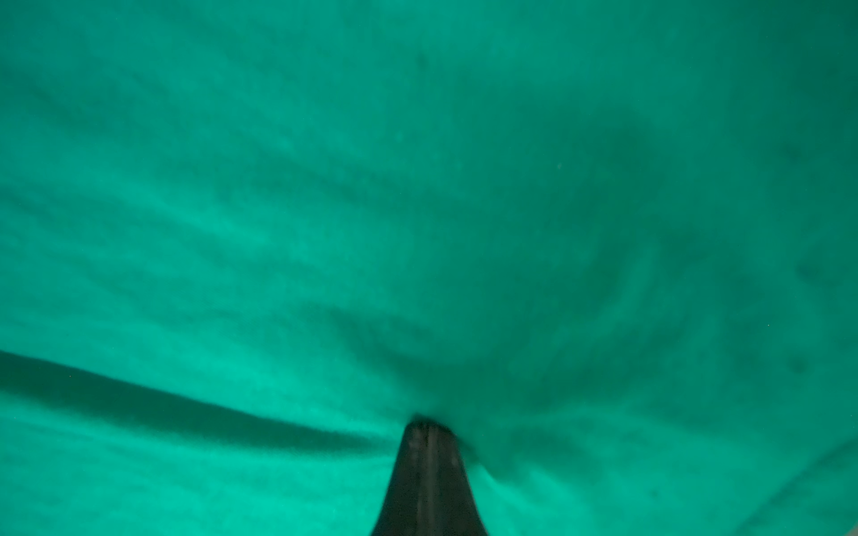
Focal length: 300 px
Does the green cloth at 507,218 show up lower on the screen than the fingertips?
no
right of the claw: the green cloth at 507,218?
yes
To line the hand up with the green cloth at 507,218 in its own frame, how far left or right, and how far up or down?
0.7 inches to the right and 2.6 inches up
